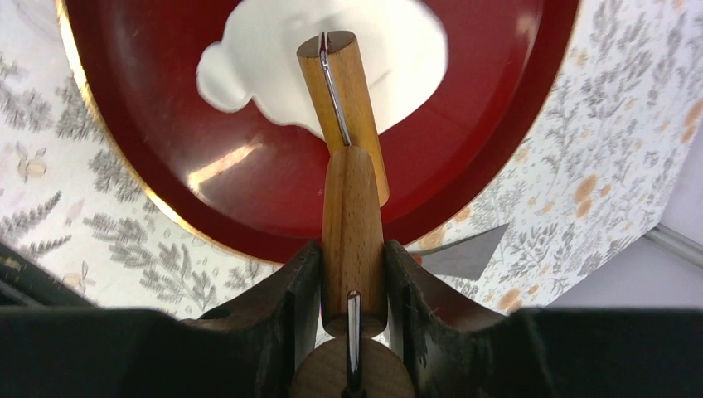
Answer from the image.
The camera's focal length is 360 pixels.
> What distance is pixel (639, 79) from the camera at?
A: 38 cm
B: 56 cm
A
> Pixel (463, 146) is further than pixel (226, 167) by how much?
A: 2 cm
B: 9 cm
C: 4 cm
D: 17 cm
B
> what depth is pixel (315, 20) at
A: 19 cm
B: 10 cm
A
> What's the distance from my viewpoint to pixel (643, 29)?
A: 17 cm
B: 34 cm
B
> How much extra distance from the camera does pixel (286, 105) have compared with pixel (163, 338)?
A: 11 cm
B: 18 cm
B
> In the actual world, pixel (639, 79) is how far from pixel (315, 20)?
A: 38 cm
B: 72 cm
C: 20 cm
D: 10 cm
A
